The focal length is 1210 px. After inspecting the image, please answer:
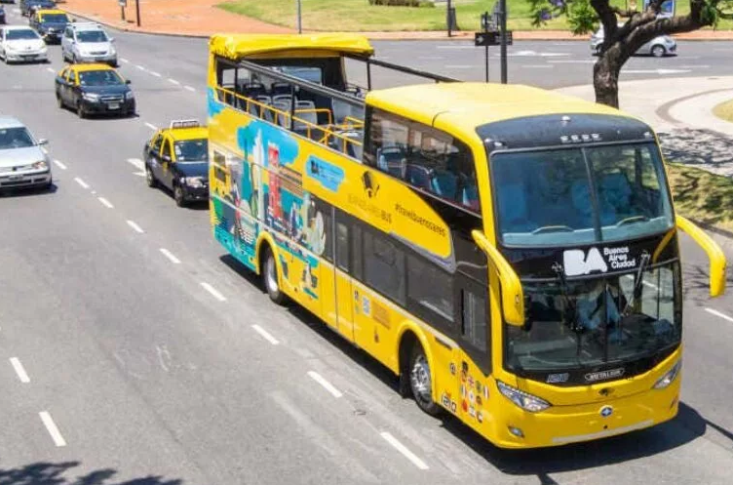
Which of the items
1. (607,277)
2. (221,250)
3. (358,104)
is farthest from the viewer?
(221,250)

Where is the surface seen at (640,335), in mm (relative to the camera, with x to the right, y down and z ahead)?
(2876, 967, 12817)

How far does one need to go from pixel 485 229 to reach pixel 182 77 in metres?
35.1

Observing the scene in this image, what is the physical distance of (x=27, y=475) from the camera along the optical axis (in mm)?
13233

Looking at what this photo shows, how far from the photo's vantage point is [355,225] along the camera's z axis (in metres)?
15.8

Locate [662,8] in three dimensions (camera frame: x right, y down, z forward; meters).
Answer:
(6.27, -4.96, 25.64)

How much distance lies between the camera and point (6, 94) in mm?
41757

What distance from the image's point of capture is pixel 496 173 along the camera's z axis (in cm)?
1250

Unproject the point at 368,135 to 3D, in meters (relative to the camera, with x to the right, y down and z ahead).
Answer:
(0.03, -1.37, 15.39)

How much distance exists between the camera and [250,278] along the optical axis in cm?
2059

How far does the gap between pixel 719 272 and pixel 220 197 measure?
10.4 meters

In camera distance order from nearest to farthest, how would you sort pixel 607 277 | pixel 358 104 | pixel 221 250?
pixel 607 277 < pixel 358 104 < pixel 221 250

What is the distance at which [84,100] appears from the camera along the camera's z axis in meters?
36.7

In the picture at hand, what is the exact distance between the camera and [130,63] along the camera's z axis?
5006 centimetres

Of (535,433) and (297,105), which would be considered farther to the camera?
(297,105)

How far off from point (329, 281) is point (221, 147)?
5.22 meters

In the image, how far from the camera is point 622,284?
1254cm

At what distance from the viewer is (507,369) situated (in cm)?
1248

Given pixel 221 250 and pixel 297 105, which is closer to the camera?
pixel 297 105

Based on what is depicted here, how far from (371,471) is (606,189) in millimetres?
3908

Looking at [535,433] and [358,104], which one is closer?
[535,433]

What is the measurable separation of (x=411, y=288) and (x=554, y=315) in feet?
8.00

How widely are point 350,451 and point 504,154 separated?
3.78 meters
